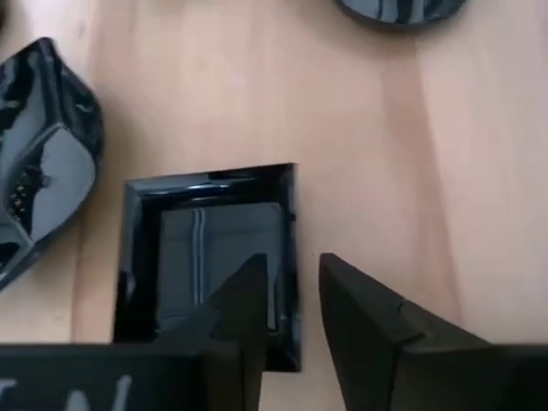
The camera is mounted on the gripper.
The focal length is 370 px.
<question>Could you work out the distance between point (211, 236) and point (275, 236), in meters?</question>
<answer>Looks like 0.020 m.</answer>
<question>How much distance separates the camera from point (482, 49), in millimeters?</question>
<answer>The camera is 130 mm from point (482, 49).</answer>
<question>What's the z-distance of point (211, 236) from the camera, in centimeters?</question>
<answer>Depth: 11.5 cm.</answer>
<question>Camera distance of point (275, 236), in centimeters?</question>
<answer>It's about 11.1 cm away.</answer>
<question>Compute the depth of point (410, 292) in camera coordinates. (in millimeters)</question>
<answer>Roughly 115 mm from the viewpoint.</answer>
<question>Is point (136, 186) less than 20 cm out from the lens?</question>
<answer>yep</answer>
